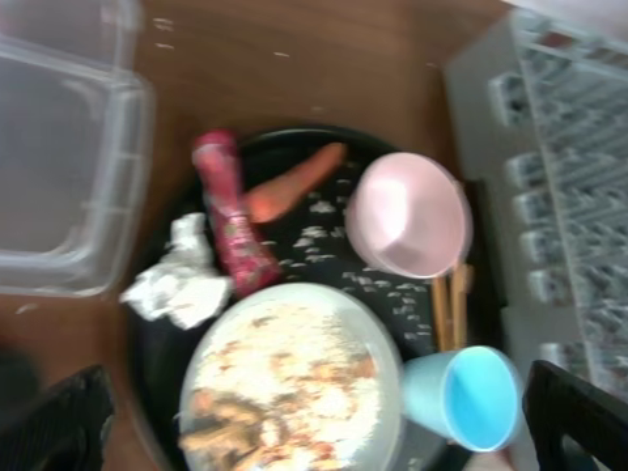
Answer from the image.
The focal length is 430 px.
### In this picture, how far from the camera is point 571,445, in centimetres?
approx. 8.0 cm

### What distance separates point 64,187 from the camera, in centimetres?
approx. 32.5 cm

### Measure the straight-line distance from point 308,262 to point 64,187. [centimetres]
approx. 20.5 cm

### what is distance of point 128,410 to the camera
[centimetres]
approx. 30.7 cm

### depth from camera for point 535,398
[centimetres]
approx. 9.1 cm

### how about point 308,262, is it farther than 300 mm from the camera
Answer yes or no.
yes

